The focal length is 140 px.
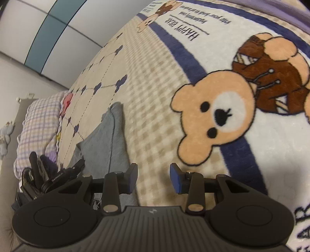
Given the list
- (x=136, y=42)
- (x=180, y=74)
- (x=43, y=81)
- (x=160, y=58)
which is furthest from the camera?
(x=43, y=81)

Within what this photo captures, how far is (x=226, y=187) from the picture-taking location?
0.067 m

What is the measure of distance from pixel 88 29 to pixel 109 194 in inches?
64.15

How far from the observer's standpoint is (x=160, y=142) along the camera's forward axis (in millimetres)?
217

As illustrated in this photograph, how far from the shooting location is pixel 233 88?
0.157 meters

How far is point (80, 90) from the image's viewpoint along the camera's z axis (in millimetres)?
807

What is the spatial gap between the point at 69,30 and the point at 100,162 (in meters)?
1.540

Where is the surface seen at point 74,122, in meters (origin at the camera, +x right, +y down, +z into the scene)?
(-0.375, -0.043, 0.616)

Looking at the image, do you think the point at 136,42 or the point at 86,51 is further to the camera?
the point at 86,51

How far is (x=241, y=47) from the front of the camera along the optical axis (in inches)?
6.44

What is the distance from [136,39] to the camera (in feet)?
1.615

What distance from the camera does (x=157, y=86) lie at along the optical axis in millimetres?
275

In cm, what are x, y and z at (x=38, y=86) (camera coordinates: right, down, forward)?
(-142.4, -55.9, 131.4)

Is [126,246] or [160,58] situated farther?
[160,58]

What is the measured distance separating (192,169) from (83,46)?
1662mm

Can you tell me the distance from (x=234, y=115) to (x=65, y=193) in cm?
17.5

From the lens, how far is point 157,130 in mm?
230
